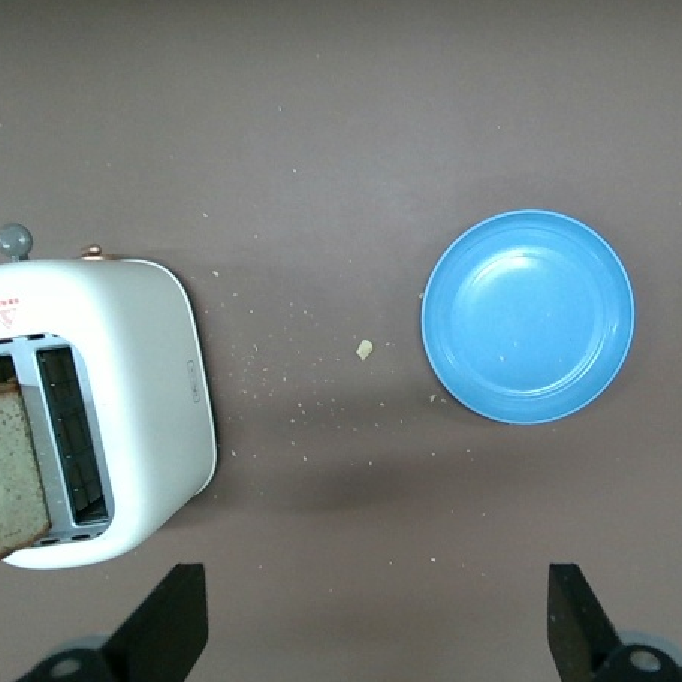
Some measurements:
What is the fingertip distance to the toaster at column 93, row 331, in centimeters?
32.2 cm

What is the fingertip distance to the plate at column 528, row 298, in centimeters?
41.7 cm

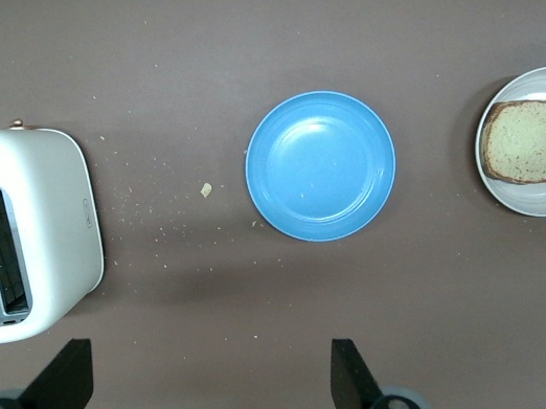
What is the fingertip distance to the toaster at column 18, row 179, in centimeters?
32.2 cm

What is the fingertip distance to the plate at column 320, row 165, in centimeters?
41.4 cm

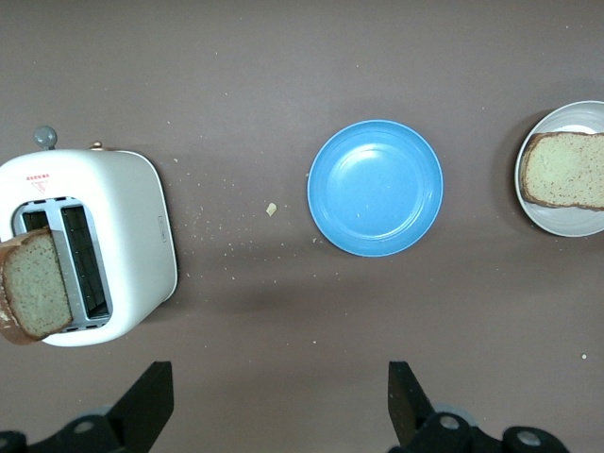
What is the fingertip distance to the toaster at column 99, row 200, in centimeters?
32.1 cm

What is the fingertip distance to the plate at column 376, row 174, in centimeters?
41.9 cm

